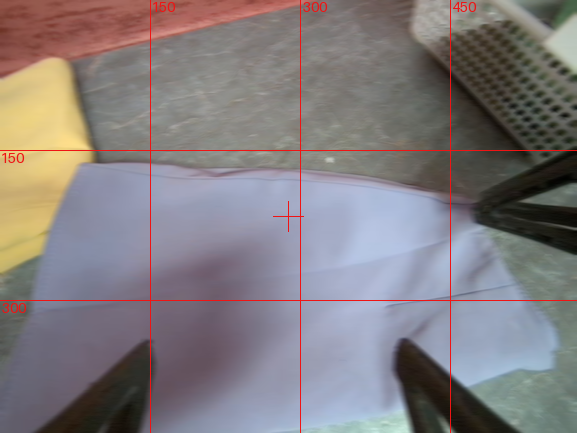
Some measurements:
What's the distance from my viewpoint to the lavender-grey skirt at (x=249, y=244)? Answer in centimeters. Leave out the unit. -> 24.5
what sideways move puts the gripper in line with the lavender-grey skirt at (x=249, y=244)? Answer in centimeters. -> left: 2.2
